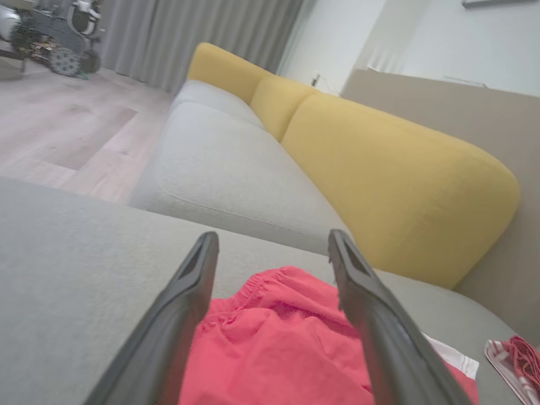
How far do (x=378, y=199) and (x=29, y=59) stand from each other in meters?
2.78

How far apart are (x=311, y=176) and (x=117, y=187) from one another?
2.577 feet

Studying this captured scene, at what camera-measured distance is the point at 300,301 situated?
0.935 feet

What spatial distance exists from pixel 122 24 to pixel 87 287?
3619 millimetres

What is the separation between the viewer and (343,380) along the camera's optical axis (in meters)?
0.22

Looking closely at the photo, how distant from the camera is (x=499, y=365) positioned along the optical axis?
0.40 meters

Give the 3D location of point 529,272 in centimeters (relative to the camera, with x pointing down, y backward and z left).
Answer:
(17.7, -67.9, -65.8)

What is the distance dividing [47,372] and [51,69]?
9.086 feet

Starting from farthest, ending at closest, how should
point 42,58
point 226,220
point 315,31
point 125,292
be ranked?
1. point 315,31
2. point 42,58
3. point 226,220
4. point 125,292

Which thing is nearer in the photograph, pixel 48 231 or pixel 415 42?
pixel 48 231

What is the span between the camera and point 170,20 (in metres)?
3.05

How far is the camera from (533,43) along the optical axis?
3.584 ft

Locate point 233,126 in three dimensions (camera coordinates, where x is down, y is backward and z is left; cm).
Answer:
(-32.5, -123.0, 15.8)

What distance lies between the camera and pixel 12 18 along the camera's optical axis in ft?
7.10

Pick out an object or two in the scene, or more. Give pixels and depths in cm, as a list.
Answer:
- yellow cushion [397, 185]: 74.7 cm
- shorts [271, 345]: 21.2 cm

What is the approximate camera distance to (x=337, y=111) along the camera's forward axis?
118.4 centimetres

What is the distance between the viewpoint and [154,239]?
1.147ft

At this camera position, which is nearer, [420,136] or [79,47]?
[420,136]
